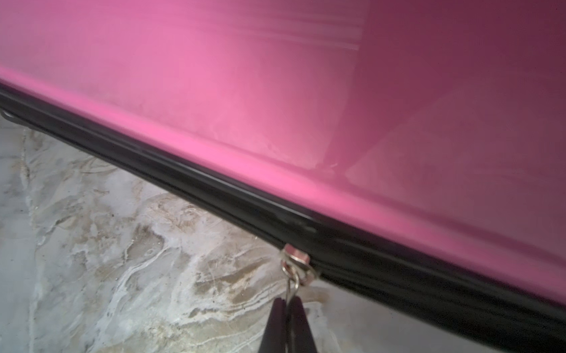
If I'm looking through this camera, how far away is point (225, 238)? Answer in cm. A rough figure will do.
20

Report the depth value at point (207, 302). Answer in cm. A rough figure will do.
19

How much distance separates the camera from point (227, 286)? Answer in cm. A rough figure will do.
19

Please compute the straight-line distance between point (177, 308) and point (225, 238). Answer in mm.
64

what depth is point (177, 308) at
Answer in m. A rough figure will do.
0.19

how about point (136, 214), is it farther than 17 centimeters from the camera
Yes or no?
yes

